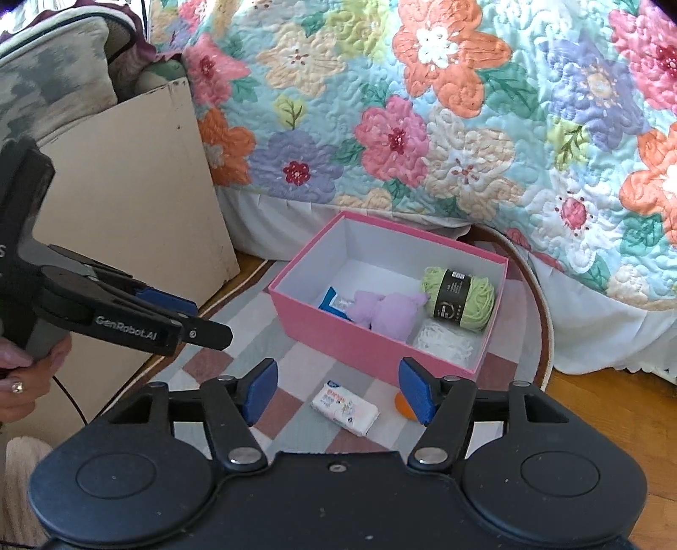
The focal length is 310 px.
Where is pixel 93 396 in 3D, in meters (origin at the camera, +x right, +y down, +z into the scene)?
(-0.394, 0.166, 0.372)

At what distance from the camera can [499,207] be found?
1.216 feet

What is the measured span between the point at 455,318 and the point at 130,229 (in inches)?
19.25

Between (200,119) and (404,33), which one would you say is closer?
(404,33)

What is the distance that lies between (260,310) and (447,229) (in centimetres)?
34.9

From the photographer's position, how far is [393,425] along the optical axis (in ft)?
1.241

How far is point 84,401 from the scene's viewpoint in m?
0.358

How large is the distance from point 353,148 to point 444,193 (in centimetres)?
17.8

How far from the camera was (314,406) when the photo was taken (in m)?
0.389

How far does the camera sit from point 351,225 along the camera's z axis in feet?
1.751

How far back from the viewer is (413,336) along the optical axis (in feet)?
1.474

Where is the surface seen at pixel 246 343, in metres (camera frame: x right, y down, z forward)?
(-0.148, 0.081, 0.487)

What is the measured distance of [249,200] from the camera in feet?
1.854

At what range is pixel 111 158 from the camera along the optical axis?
0.308 metres

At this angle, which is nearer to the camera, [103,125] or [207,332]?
[207,332]

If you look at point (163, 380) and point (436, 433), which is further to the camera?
point (163, 380)

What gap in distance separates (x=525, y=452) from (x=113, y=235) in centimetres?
47.6
